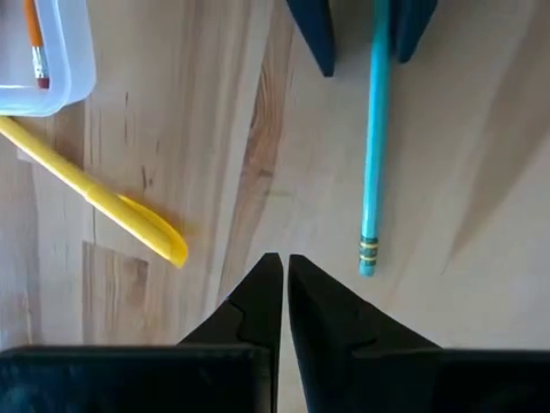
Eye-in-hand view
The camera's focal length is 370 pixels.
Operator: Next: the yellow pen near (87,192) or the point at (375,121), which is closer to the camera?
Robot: The point at (375,121), it seems.
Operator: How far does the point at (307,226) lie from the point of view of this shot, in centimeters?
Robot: Somewhere near 18.6 centimeters.
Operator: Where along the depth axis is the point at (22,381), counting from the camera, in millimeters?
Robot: 33 millimeters, roughly.
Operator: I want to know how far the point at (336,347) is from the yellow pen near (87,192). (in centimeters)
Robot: Around 17.7 centimeters.
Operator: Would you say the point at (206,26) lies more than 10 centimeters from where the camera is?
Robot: Yes.
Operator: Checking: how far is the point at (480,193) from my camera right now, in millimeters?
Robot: 166 millimeters from the camera.
